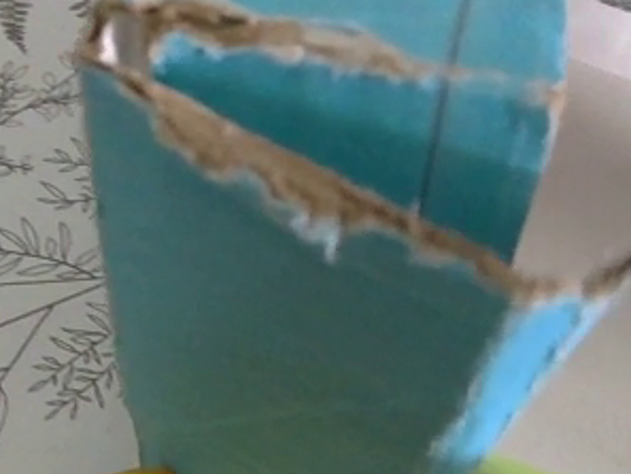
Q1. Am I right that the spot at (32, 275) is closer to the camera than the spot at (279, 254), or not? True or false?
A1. False.

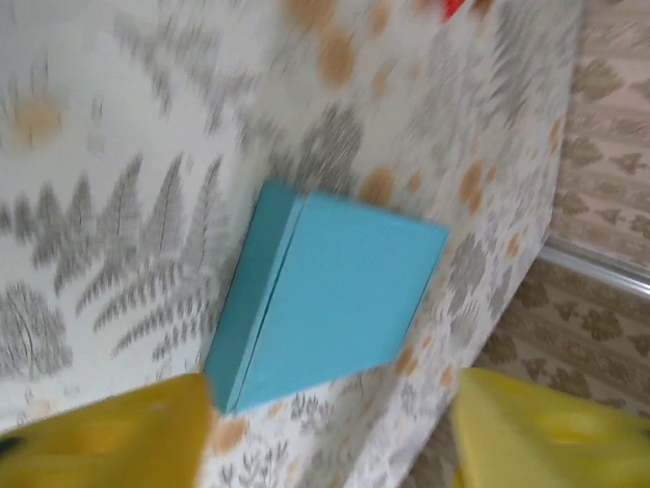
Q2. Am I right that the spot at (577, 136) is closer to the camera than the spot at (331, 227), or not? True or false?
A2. False.

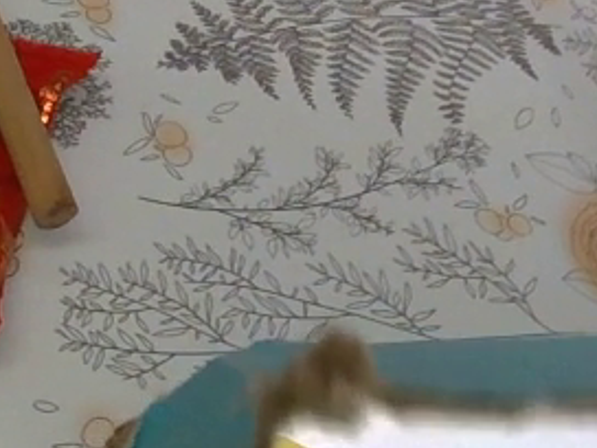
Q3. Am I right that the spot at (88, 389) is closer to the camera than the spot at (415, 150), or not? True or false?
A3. True.

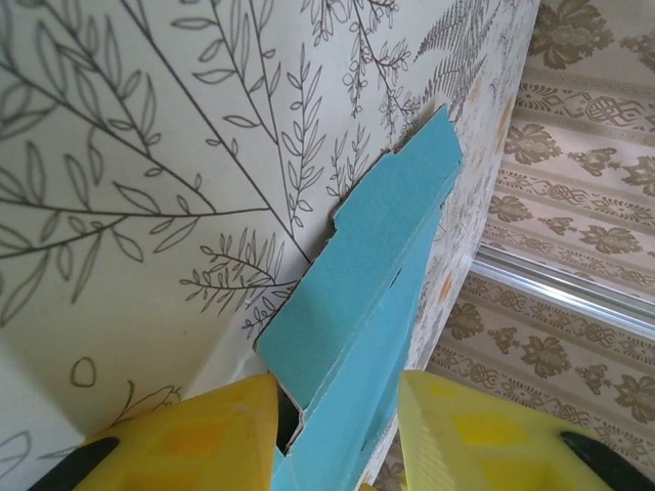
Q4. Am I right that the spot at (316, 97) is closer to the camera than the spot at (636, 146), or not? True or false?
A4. True.

